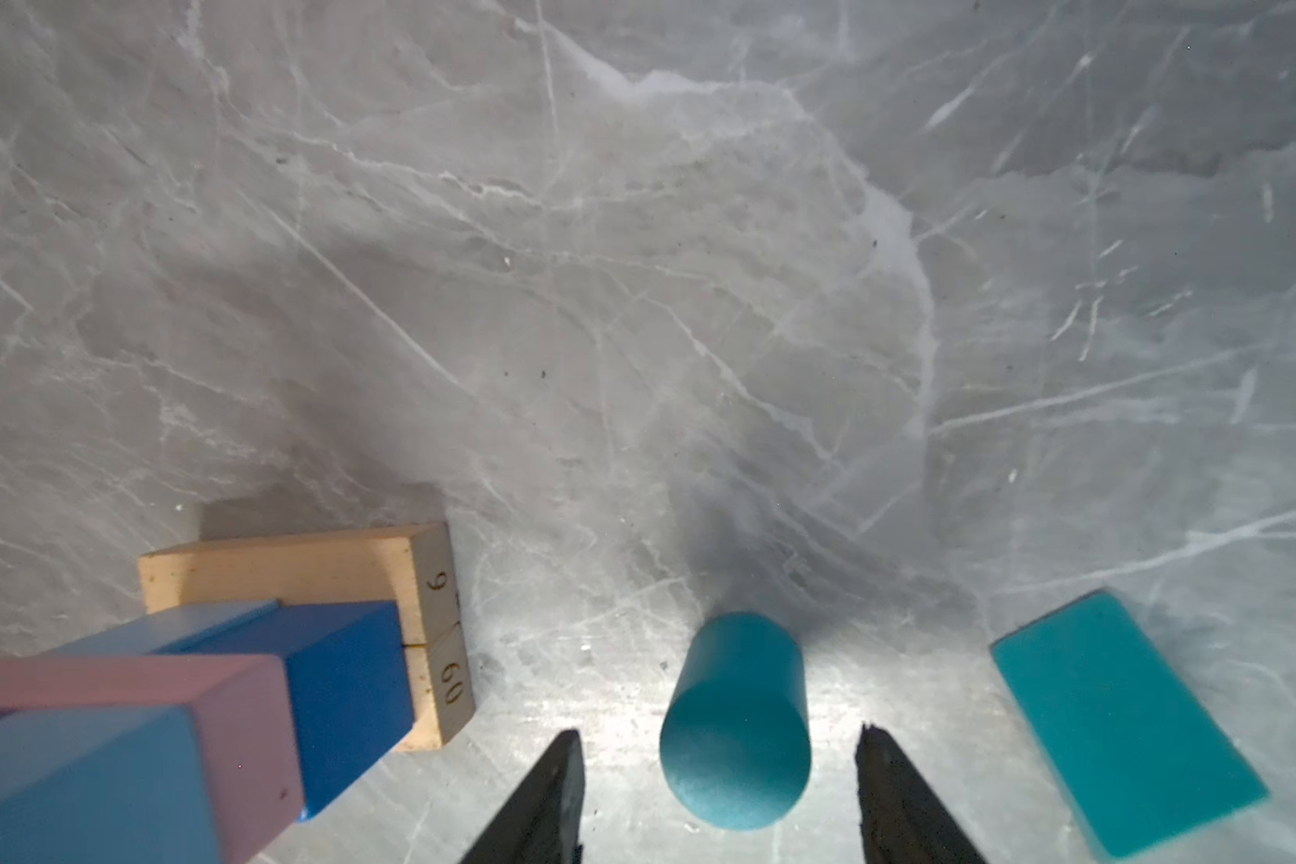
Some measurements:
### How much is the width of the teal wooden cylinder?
2.9 cm

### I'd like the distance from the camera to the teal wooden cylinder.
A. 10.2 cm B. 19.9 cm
A

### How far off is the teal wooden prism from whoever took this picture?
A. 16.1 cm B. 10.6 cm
B

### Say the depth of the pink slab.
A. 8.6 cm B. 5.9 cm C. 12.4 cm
A

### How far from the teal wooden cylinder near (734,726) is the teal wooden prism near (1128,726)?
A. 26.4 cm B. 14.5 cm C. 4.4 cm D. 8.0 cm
D

